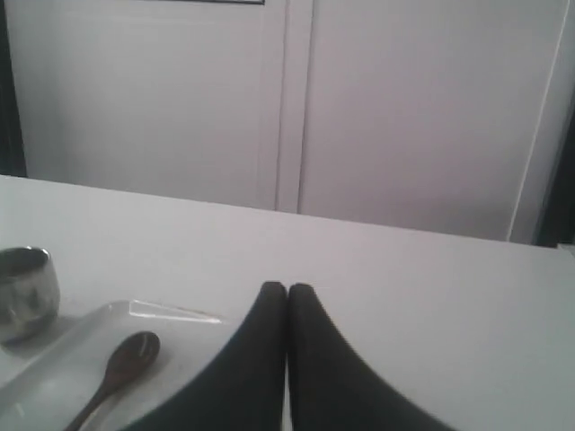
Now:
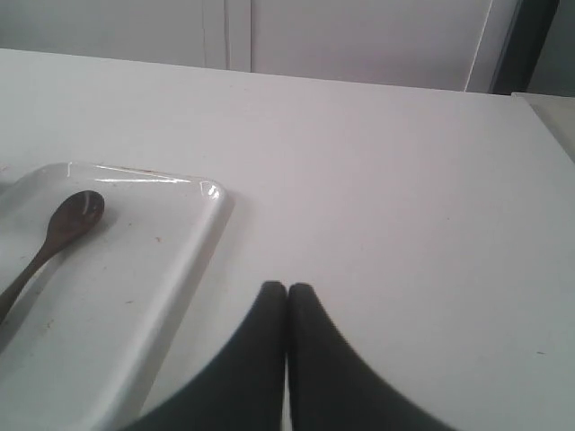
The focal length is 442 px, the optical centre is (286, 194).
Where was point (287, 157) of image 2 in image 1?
[332, 303]
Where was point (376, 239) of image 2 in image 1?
[424, 400]
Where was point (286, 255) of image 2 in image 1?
hidden
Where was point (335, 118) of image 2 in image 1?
[378, 264]
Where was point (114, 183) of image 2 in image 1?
[170, 324]
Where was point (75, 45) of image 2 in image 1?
[143, 185]
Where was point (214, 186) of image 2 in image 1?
hidden
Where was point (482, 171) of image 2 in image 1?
[530, 330]
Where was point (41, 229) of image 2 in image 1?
[100, 368]
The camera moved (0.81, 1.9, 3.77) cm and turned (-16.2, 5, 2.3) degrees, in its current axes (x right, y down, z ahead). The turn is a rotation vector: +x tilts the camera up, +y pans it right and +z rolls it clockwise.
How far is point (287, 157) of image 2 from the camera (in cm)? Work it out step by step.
In image 1: (332, 303)
Lens distortion: small
With the camera's turn undone = (332, 303) rotated by (16.2, -5, -2.3) degrees = (294, 175)
Shift in y = 175 - 157 = 18 px
Pixels from centre = 175 - 194 = -19 px
Depth = (focal length * move down - pixels from centre * move ahead) / shift = (442 * 1.9 - (-19) * 3.77) / 18 = (839.8 - (-71.63)) / 18 = 911.43 / 18 = 50.6 cm
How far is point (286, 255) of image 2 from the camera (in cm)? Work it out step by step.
In image 1: hidden, so can't triangulate
Depth ≈ 37.5 cm
